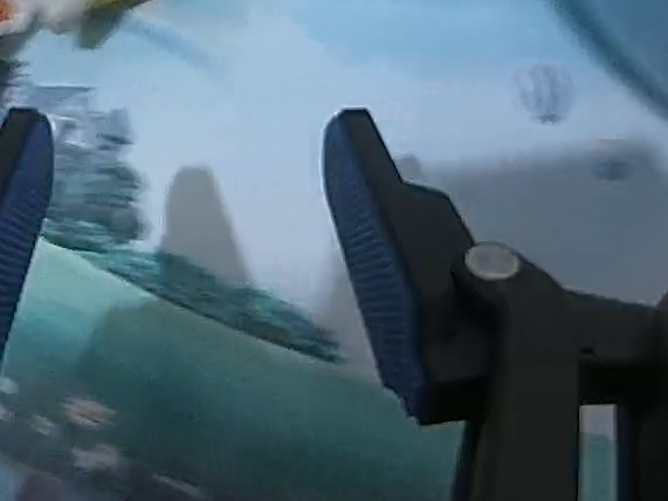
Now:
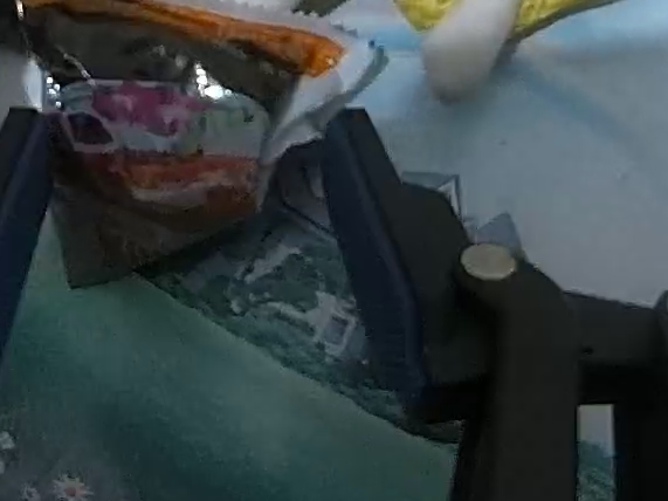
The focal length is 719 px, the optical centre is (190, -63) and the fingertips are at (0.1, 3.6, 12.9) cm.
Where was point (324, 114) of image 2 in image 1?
[0, 40]
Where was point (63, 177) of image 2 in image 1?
out of view
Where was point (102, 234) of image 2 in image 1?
out of view
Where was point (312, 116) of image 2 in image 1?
out of view
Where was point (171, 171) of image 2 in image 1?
out of view
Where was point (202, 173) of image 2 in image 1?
out of view
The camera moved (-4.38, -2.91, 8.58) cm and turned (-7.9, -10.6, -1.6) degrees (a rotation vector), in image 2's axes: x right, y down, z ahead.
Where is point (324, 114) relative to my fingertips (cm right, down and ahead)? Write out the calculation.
Match in image 1: (0, 40)
Lens distortion: too large to triangulate
Depth by eye ≈ 12.6 cm
Right of the camera = (x − centre x) × depth / focal length = (324 − 190) × 12.6 / 719 = 2.3 cm
Down from the camera = (y − centre y) × depth / focal length = (114 − (-63)) × 12.6 / 719 = 3.1 cm
From the fingertips = (right, down, depth) − fingertips = (2.3, 3.1, 12.6) − (0.1, 3.6, 12.9) = (2.2, -0.5, -0.3) cm
Between the fingers? maybe
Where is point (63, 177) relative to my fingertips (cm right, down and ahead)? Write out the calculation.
Match in image 1: out of view, so can't triangulate
Depth by eye ≈ 12.0 cm
Right of the camera ≈ -2.2 cm
Down from the camera ≈ 4.2 cm
From the fingertips = (right, down, depth) − fingertips = (-2.2, 4.2, 12.0) − (0.1, 3.6, 12.9) = (-2.3, 0.6, -0.9) cm
Between the fingers? maybe
